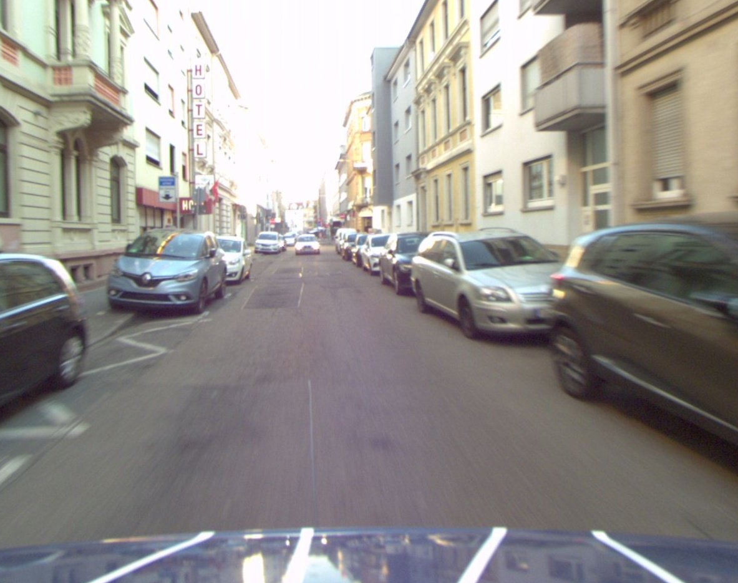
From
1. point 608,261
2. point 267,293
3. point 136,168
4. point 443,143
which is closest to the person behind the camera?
point 608,261

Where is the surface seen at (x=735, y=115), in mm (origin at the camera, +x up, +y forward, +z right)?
(2476, 8308, 5010)

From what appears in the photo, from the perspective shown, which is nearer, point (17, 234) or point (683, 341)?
point (683, 341)

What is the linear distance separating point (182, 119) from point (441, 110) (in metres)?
12.2

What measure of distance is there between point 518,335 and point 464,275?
231 centimetres

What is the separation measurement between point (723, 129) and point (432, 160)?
19108 millimetres

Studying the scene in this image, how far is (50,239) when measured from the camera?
1217 cm

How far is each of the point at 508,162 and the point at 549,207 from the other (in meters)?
2.96

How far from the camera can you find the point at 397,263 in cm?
1382

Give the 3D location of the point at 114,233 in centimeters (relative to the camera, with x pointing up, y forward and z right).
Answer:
(180, 1666, -792)

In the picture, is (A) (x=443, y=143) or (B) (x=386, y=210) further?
(B) (x=386, y=210)

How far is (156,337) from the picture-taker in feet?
30.1

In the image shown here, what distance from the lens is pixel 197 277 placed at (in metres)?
10.7

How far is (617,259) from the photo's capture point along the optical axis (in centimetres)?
480

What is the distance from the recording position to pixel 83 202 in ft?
46.6

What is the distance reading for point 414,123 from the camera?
3090 centimetres

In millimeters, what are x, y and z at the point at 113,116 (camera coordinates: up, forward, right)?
(4376, 13270, -6438)

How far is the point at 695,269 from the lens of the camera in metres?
3.84

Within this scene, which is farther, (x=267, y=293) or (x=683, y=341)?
(x=267, y=293)

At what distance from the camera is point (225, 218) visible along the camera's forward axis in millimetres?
38499

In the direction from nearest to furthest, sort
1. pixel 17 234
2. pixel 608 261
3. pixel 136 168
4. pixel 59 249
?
pixel 608 261 → pixel 17 234 → pixel 59 249 → pixel 136 168

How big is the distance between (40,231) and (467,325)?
9397 mm

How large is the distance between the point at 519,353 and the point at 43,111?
11.1 metres
